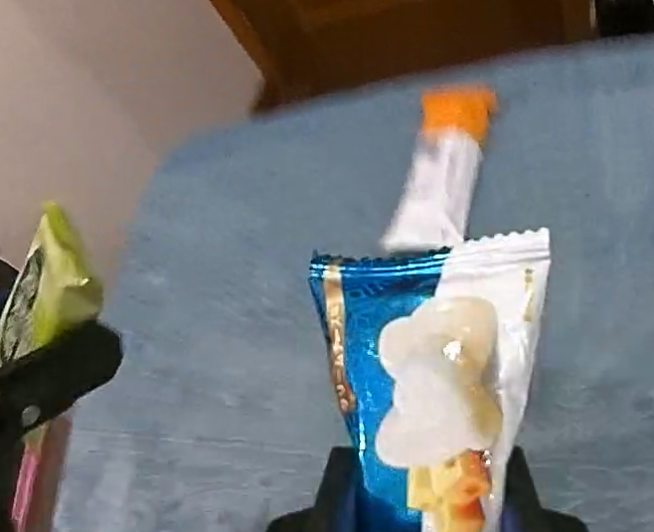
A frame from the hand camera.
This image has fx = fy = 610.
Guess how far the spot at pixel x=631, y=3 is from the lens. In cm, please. About 81.8 centimeters
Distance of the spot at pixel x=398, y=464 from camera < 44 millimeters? No
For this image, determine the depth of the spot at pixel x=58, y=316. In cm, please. About 16.2 centimeters
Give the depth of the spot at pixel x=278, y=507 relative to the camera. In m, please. About 0.324 meters
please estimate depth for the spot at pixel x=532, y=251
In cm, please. About 11.0 centimeters
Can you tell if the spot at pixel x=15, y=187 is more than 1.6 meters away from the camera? No
